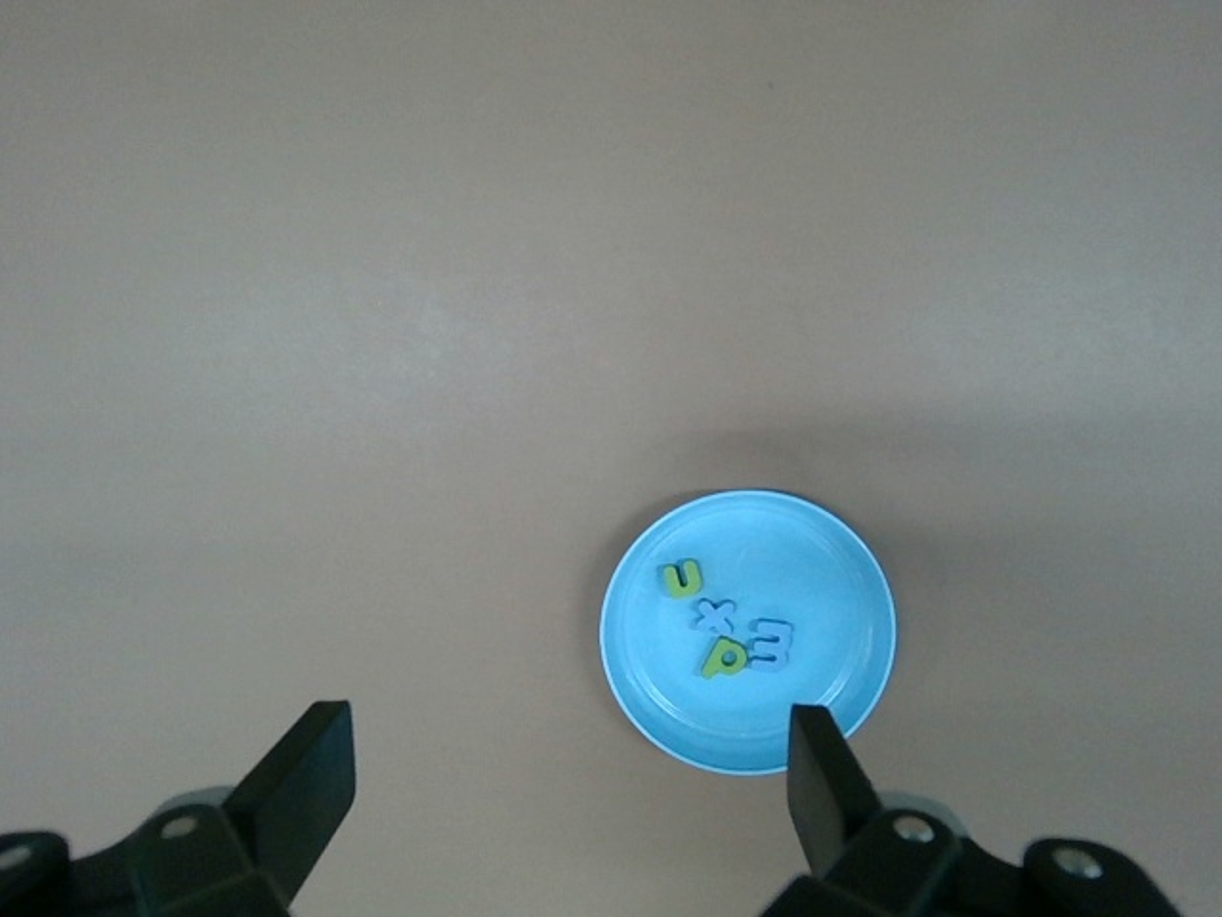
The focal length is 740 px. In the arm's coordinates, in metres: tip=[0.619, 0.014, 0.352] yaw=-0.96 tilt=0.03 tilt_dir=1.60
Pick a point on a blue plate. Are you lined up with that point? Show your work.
Blue plate: at (749, 606)
Where the gripper would land: (618, 519)
Error right in the image ≈ 0.092 m
Error up in the image ≈ -0.063 m
Image right, in the arm's axes = (cos(yaw), sin(yaw)) = (cos(-0.96), sin(-0.96)) = (0.574, -0.819)
Image up, in the arm's axes = (-sin(yaw), cos(yaw)) = (0.819, 0.574)
Move = error right * image right + error up * image up = 0.092 * (0.574, -0.819) + (-0.063) * (0.819, 0.574) = (0.001, -0.112) m
New position = tip + move = (0.619, 0.014) + (0.001, -0.112) = (0.620, -0.098) m
Distance to move = sqrt(0.001^2 + (-0.112)^2) = 0.112 m
Lined up (within 0.02 m)? 0.112 >= 0.02, so no
